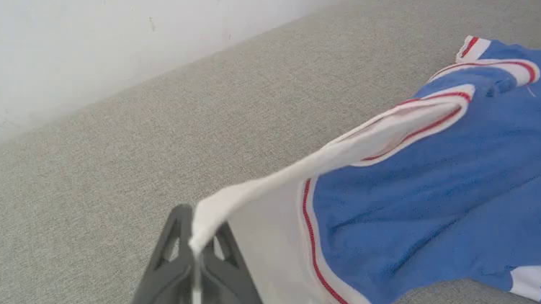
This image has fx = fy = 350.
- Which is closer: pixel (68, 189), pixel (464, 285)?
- pixel (464, 285)
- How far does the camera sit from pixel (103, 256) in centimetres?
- 22.9 cm
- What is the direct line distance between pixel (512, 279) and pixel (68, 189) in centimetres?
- 31.7 cm
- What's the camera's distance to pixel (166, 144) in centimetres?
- 30.8 cm
